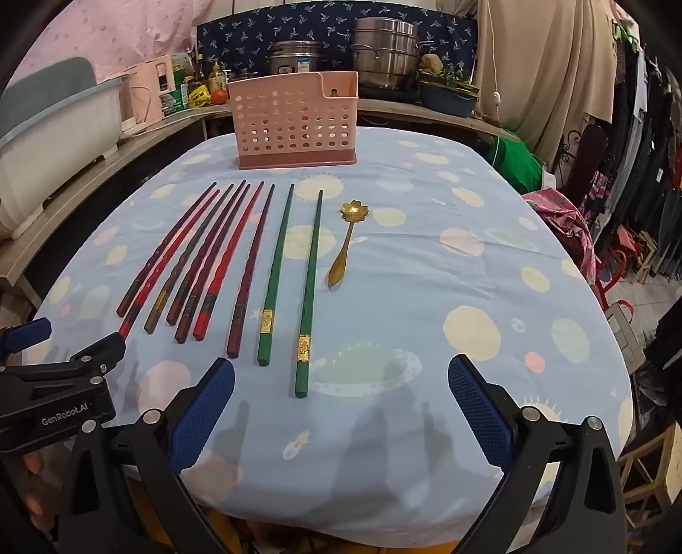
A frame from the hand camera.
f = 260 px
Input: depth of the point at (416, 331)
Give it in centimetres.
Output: 17.6 centimetres
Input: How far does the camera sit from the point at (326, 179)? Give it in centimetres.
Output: 32.8 centimetres
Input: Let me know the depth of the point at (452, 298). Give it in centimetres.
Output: 19.6 centimetres
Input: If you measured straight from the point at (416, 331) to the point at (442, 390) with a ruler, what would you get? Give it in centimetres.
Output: 4.6 centimetres
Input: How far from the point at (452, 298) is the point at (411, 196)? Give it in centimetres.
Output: 16.2 centimetres
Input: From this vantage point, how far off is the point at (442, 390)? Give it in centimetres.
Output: 14.6 centimetres
